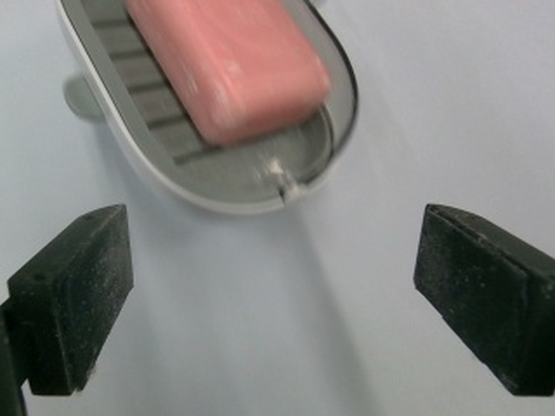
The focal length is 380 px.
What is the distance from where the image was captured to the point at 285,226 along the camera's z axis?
0.172 metres

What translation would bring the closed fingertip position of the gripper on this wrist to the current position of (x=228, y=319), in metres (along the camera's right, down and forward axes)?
(-0.020, 0.042, 0.048)

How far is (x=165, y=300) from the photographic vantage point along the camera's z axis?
0.531 ft

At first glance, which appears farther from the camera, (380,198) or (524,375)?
(380,198)

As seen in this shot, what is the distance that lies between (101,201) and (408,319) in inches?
5.79

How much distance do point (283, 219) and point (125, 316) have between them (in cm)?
8.2

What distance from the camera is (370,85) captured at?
0.191 meters

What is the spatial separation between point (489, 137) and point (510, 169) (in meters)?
0.017

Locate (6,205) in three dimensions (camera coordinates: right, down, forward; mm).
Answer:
(-130, -1, 169)

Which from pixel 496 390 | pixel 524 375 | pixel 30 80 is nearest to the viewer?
pixel 524 375

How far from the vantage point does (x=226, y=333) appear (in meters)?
0.160

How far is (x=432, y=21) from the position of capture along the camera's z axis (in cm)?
20.2

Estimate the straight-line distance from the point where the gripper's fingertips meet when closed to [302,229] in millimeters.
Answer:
61

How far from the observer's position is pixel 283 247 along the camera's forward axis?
0.170 metres

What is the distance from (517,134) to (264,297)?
142 millimetres

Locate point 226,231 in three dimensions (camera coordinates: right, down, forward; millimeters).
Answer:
(-23, 11, 170)

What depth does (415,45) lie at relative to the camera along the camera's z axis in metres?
0.198

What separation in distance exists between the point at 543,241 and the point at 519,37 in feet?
0.344

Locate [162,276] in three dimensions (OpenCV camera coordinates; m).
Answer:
(-0.051, 0.031, 0.164)

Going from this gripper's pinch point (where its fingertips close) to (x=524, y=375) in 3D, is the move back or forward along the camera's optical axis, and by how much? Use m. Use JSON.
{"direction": "back", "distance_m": 0.041}

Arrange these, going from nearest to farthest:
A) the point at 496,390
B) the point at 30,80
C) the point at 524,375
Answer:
1. the point at 524,375
2. the point at 496,390
3. the point at 30,80

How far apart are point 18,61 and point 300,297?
0.190 m

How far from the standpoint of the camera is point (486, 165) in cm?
18.3

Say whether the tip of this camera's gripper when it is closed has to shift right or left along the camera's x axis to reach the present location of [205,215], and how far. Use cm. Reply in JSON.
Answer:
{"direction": "left", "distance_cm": 3.2}

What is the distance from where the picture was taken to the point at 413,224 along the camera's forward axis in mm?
175
